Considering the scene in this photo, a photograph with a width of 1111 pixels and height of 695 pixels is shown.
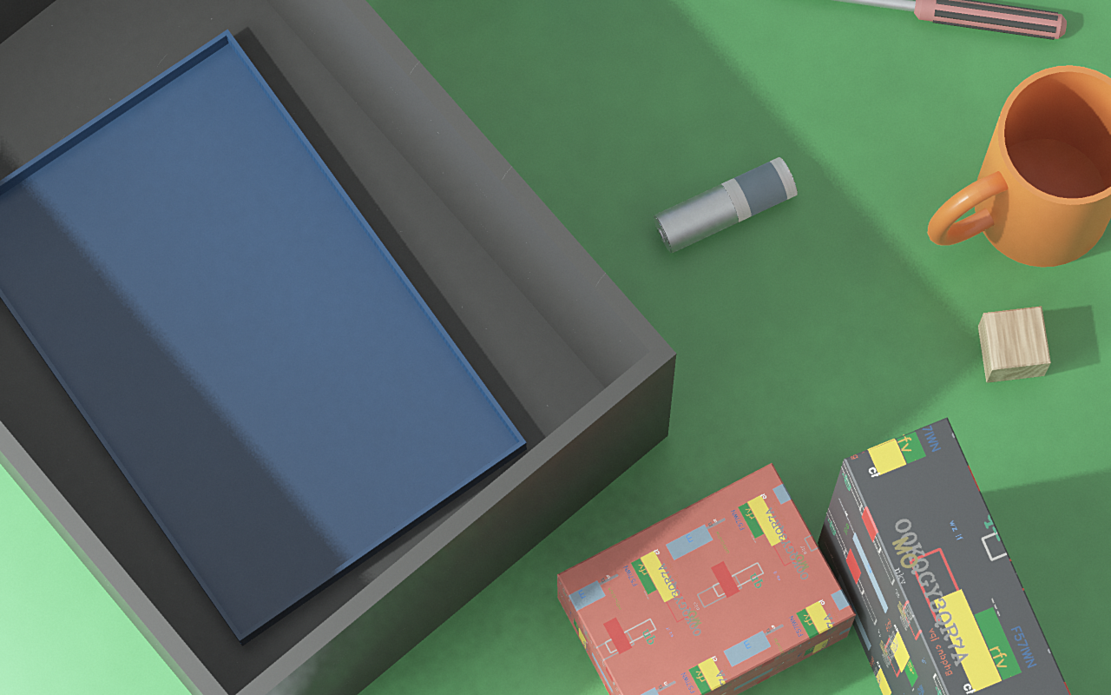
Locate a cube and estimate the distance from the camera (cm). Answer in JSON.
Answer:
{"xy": [1014, 344], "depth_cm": 187.9}

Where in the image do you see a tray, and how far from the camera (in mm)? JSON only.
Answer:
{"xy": [240, 338], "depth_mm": 1906}

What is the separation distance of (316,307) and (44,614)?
0.660 ft

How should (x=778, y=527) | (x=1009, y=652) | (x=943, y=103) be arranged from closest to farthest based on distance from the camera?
(x=1009, y=652)
(x=778, y=527)
(x=943, y=103)

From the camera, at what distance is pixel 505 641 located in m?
1.875

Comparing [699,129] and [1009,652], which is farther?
[699,129]

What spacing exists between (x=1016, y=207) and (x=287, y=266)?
1.188ft

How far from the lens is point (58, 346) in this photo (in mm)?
1906

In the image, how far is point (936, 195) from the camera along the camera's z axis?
192.8cm

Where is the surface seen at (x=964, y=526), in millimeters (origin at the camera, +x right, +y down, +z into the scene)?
(179, 78, 1689)

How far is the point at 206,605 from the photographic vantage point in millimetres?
1877

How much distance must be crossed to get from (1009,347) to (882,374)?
67 millimetres

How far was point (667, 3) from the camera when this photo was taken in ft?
6.407

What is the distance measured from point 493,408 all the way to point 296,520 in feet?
0.364

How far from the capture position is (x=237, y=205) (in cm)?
192.2

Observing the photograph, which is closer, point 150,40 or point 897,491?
point 897,491

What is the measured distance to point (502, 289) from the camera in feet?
6.281

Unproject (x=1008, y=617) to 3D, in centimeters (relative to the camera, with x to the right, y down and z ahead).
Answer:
(19.7, 11.7, 167.9)

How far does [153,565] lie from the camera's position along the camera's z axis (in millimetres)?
1882
